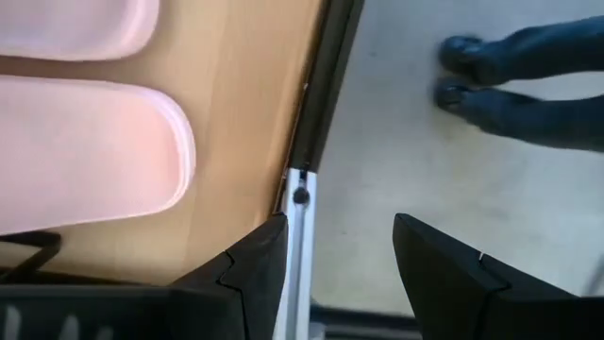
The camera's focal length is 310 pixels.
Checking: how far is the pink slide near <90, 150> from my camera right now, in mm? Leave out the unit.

189

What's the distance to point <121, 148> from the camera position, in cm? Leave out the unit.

19.1

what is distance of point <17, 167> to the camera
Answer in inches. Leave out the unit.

7.3

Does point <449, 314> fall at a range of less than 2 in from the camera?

No.

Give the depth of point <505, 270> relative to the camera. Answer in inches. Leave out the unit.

2.6

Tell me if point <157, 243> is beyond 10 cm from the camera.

Yes.

